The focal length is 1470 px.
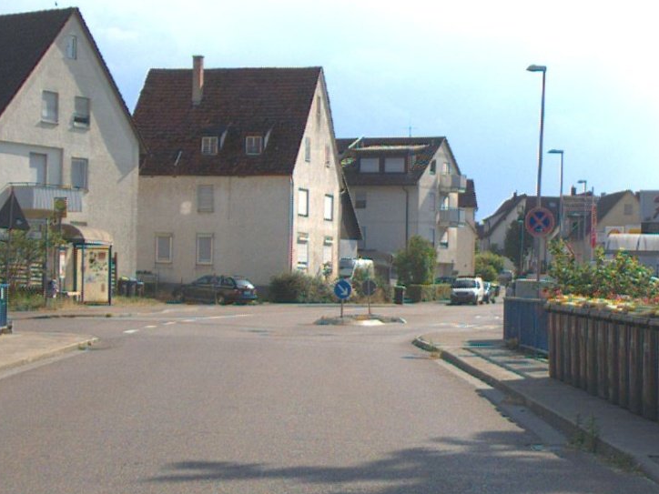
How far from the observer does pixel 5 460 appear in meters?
11.8

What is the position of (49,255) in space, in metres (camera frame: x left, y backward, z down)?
(8.90, -47.22, 0.26)

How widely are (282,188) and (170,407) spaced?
210ft

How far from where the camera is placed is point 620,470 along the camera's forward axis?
11923 millimetres

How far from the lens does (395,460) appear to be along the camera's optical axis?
39.8 feet

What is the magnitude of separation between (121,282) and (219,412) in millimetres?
51699

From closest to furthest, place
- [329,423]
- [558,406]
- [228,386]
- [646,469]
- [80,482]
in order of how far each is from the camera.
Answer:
[80,482], [646,469], [329,423], [558,406], [228,386]

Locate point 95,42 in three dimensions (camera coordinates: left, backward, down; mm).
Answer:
(10396, -65846, -8651)

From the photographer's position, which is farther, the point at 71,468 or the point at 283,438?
the point at 283,438

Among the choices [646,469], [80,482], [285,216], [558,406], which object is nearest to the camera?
[80,482]

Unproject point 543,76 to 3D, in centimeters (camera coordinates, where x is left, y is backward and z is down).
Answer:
(-693, -4733, -523)

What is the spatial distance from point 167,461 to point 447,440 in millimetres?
3296

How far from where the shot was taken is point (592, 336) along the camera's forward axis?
1806cm

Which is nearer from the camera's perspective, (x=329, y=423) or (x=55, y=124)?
(x=329, y=423)

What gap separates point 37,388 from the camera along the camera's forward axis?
18420 millimetres

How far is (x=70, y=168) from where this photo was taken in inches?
2554

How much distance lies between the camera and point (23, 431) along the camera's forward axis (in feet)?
44.9

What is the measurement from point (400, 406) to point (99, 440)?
192 inches

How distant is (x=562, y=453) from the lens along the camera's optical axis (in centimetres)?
1347

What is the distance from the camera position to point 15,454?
12.1m

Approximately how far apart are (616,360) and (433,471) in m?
5.64

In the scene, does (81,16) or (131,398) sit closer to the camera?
(131,398)

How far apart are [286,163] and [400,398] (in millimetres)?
62208
